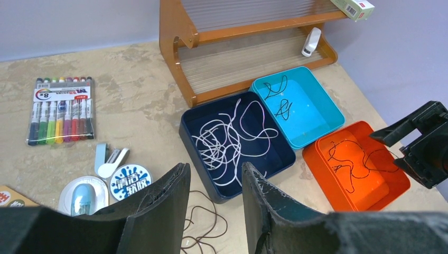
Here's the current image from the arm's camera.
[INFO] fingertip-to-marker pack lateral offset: Left: 29.7cm
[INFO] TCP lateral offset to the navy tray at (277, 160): Right: 12.0cm
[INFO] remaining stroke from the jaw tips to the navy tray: 21.0cm
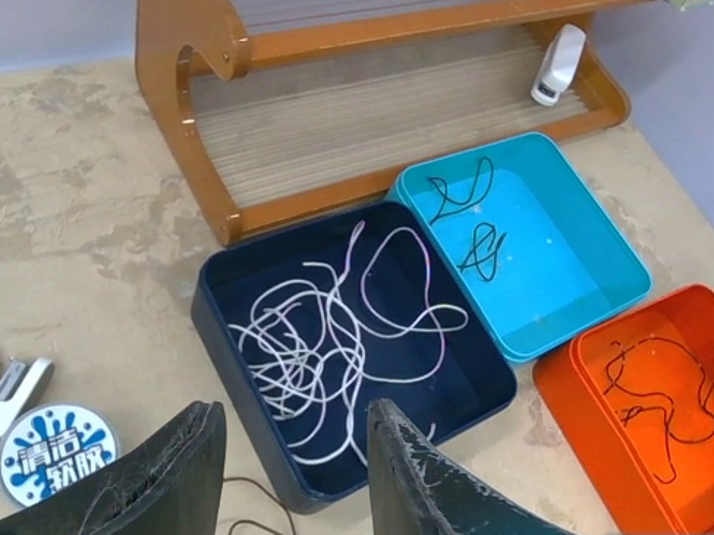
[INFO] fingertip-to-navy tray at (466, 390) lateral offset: Right: 12.0cm
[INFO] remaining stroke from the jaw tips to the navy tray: 21.2cm
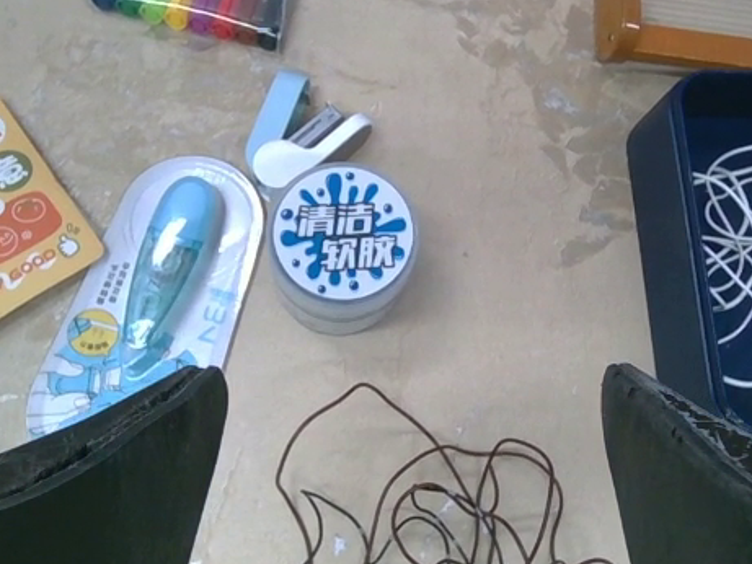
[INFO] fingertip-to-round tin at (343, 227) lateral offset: Left: 3.6cm
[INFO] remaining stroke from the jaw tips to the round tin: 12.9cm
